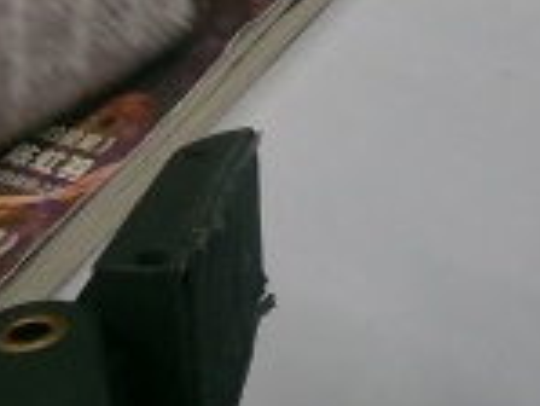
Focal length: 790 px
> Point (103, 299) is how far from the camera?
Looks like 7.6 cm.
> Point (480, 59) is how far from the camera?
Looks like 22.8 cm.
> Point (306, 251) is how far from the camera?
Looks like 18.5 cm.
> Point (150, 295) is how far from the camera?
Looks like 7.5 cm.
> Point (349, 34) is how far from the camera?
Looks like 24.3 cm.
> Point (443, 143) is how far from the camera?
Looks like 20.5 cm.
